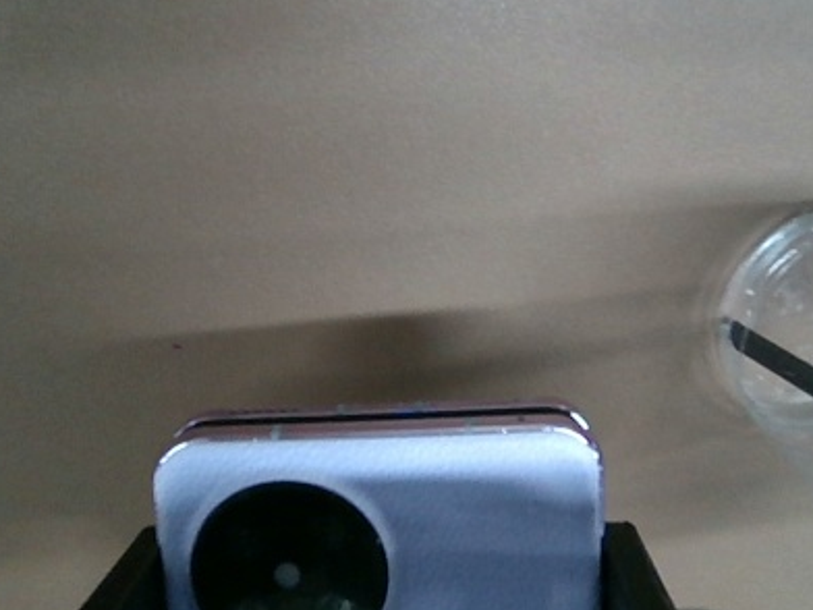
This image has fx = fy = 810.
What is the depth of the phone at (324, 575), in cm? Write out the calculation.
Physical span ≈ 7.1 cm
Edges: (166, 575), (600, 575)
Apparent span = 600 - 166 = 434 px
Distance = focal length × physical span / apparent span = 810 × 7.1 / 434 = 13.3 cm
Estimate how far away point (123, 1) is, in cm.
14.9
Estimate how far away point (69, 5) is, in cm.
14.7
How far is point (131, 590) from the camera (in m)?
0.127
